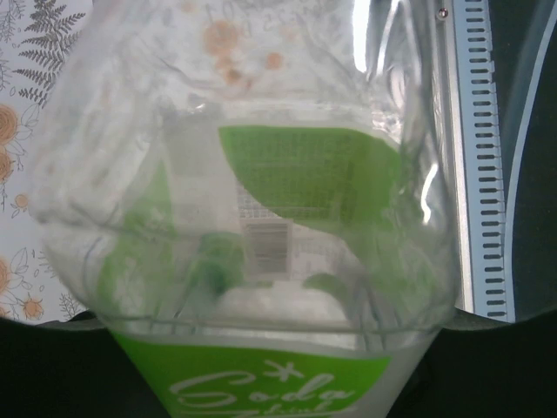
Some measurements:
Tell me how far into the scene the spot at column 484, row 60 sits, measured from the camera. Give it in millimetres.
I'd estimate 346 millimetres.
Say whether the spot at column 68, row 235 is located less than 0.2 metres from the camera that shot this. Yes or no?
no
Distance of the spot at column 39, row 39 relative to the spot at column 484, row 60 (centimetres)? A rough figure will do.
Somewhere around 45 centimetres.
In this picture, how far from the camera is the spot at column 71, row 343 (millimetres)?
Its depth is about 37 millimetres.
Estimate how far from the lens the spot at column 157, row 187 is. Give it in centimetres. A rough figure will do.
34 centimetres or so.
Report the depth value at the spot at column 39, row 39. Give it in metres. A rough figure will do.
0.34 metres, roughly.
